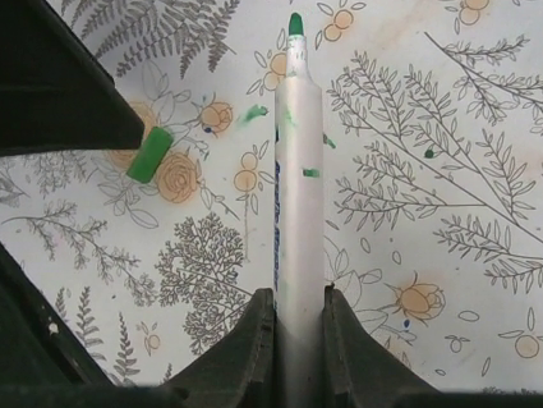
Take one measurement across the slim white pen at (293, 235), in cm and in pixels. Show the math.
Physical span: about 1.1 cm
Endpoints: (277, 235), (322, 235)
Span in pixels = 322 - 277 = 45 px
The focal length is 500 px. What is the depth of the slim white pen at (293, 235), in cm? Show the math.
Depth = focal length * physical span / span in pixels = 500 * 1.1 / 45 = 12.2 cm
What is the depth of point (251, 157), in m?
0.255
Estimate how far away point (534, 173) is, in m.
0.206
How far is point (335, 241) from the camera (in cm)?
23.7
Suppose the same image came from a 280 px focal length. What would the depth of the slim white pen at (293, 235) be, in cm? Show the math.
Depth = focal length * physical span / span in pixels = 280 * 1.1 / 45 = 6.8 cm
